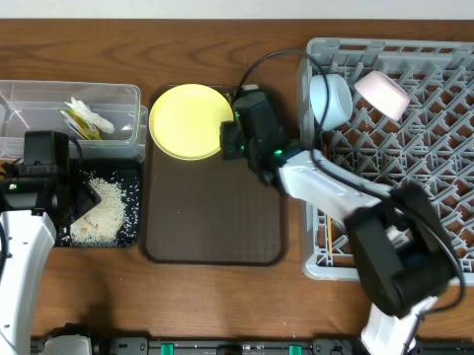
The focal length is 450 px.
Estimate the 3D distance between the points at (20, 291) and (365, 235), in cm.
36.3
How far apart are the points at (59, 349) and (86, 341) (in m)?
0.055
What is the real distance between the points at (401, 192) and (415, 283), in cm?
9.7
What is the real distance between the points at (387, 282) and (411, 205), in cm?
8.6
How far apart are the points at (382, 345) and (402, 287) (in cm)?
19.6
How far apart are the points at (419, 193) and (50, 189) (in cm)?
42.1
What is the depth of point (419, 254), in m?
0.489
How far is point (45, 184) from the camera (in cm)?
54.2
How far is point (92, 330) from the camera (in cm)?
69.6
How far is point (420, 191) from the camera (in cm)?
48.6
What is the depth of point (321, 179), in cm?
58.1
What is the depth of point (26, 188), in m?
0.539
